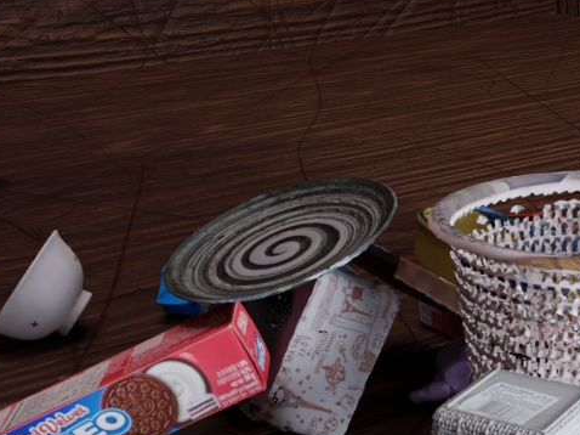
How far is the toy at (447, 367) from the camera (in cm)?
92.6
